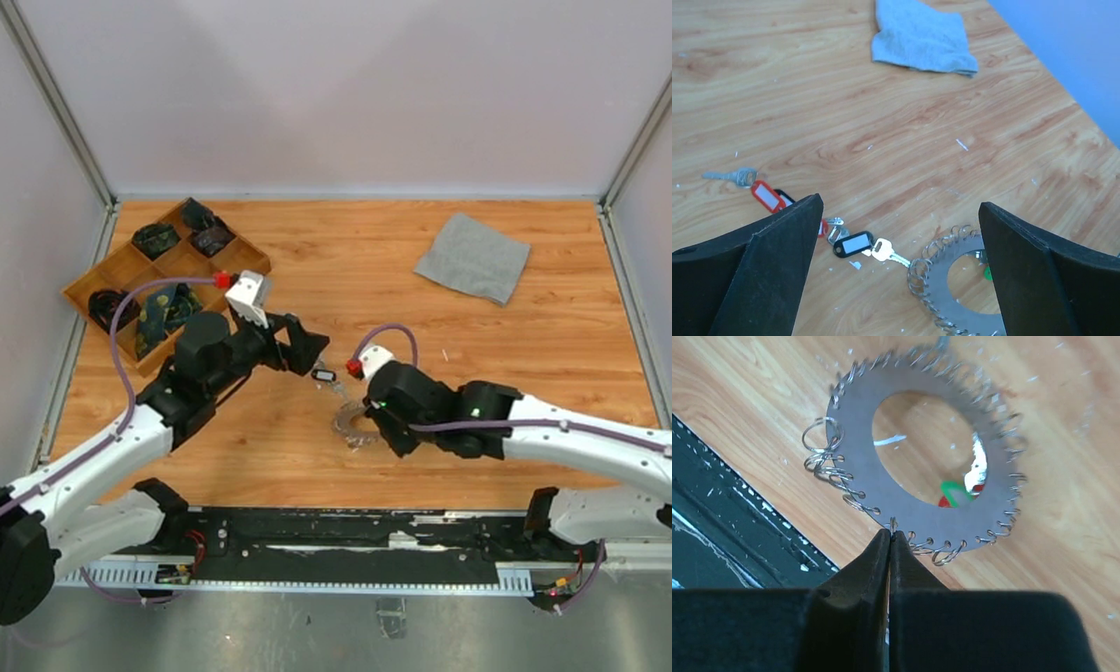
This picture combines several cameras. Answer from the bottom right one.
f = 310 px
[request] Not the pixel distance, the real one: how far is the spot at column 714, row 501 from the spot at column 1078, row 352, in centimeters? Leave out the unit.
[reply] 32.1
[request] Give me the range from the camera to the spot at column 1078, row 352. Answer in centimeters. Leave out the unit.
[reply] 22.4
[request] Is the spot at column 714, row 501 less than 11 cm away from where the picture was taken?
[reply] no
